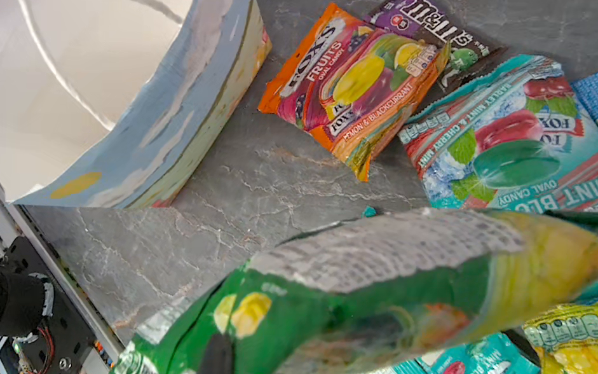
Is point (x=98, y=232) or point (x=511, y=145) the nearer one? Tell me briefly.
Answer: Point (x=511, y=145) is closer.
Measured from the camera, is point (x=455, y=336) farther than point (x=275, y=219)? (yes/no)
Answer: no
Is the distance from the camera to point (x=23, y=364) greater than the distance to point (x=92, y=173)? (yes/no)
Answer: yes
